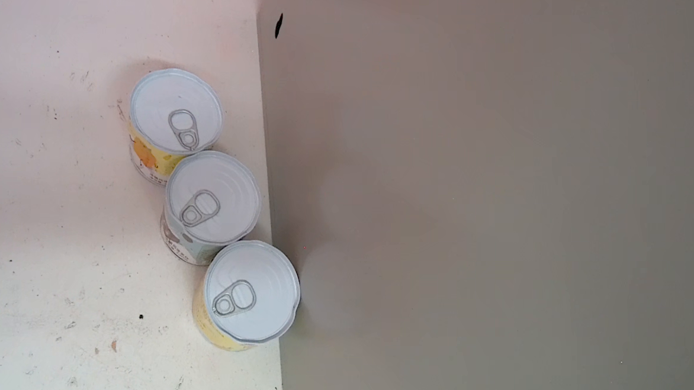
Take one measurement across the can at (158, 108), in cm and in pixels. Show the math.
Physical span ≈ 7.0 cm
Opposite edges: (137, 83), (194, 152)
Apparent span = sqrt((194 - 137)^2 + (152 - 83)^2) = 89 px
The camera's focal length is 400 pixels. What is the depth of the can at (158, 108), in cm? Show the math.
Distance from the camera = focal length * physical span / apparent span = 400 * 7.0 / 89 = 31.5 cm
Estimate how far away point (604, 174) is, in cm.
11.1
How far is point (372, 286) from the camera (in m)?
0.220
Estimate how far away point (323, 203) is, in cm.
28.3
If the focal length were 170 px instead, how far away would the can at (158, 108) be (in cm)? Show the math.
Distance from the camera = focal length * physical span / apparent span = 170 * 7.0 / 89 = 13.4 cm
